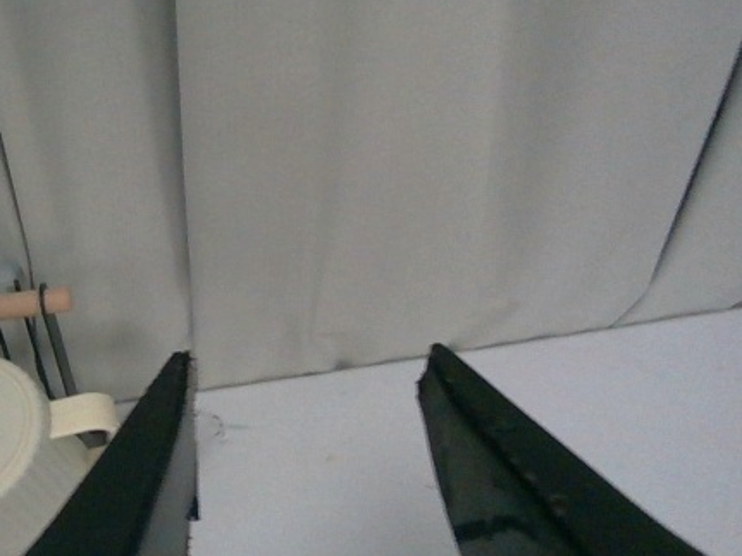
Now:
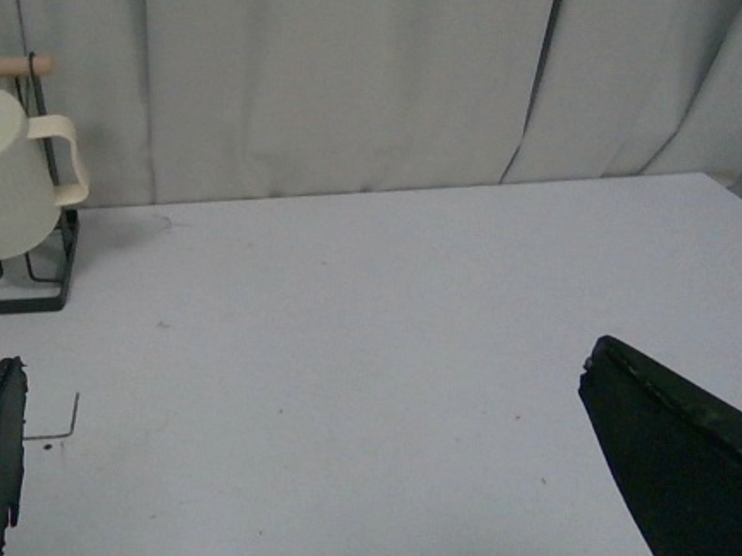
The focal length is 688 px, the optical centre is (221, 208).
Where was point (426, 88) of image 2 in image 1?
[536, 243]
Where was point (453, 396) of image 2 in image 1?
out of view
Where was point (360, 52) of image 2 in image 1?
[458, 212]
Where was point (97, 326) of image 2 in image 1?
out of view
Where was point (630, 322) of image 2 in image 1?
out of view
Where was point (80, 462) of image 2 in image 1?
out of view
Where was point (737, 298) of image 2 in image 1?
out of view
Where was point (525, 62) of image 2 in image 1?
[662, 204]
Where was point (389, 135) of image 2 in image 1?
[488, 294]
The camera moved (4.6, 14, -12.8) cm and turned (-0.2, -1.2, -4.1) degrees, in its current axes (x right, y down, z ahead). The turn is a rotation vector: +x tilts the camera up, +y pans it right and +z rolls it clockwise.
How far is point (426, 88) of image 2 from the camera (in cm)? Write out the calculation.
Match in image 1: (536, 243)
Lens distortion: small
With the camera's turn undone = (536, 243) rotated by (0.2, 1.2, 4.1) degrees = (550, 264)
Shift in y = 264 − 88 = 176 px
Pixels from centre = 264 − 208 = 56 px
Depth = (focal length × move down − pixels from centre × move ahead) ÷ shift = (688 × 14 − 56 × (-12.8)) ÷ 176 = (9632 − (-716.8)) ÷ 176 = 10348.8 ÷ 176 = 58.8 cm
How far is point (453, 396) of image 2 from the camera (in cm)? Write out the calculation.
Match in image 1: out of view, so can't triangulate
Depth ≈ 43.5 cm
